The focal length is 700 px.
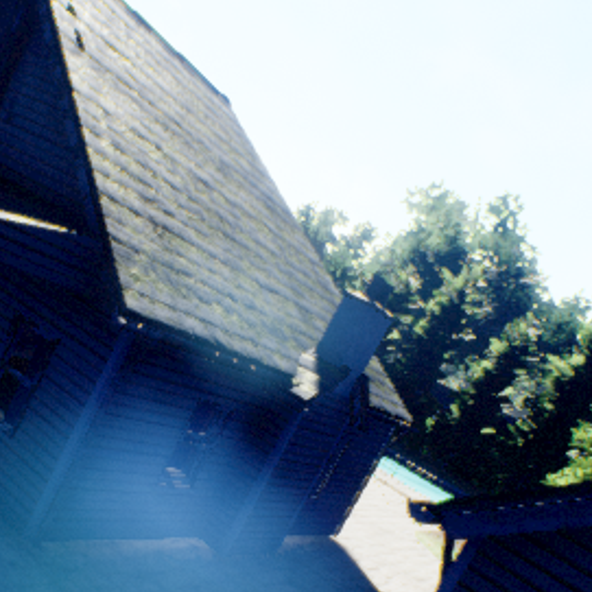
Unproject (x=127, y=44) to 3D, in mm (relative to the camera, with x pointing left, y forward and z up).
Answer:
(2913, 12354, 4146)

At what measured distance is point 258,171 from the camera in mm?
15729

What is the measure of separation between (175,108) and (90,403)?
6298 millimetres

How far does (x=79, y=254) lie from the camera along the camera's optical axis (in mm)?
8557

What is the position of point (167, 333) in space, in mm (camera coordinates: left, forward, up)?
(1729, 9122, -521)

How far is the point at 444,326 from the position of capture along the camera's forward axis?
52470 millimetres

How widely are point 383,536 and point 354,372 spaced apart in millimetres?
9129

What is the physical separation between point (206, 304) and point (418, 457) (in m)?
43.0

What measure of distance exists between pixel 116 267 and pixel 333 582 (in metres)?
8.55

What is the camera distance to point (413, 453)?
5209 centimetres

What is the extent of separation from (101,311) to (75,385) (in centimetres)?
105

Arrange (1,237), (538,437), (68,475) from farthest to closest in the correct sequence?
(538,437), (68,475), (1,237)

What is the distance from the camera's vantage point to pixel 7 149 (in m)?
11.0

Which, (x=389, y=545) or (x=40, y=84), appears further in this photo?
(x=389, y=545)

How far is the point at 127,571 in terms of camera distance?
30.8ft

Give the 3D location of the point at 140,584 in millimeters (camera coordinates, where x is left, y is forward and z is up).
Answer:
(2196, 9206, -4078)

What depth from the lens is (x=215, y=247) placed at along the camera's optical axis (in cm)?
1157

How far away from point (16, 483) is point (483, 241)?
2669 inches

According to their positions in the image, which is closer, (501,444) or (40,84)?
(40,84)

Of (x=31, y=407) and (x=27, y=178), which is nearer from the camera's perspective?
(x=31, y=407)

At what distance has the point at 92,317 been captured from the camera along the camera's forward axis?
9.19m

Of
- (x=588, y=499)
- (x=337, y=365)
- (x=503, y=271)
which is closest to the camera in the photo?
(x=588, y=499)

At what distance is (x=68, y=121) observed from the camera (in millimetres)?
9797
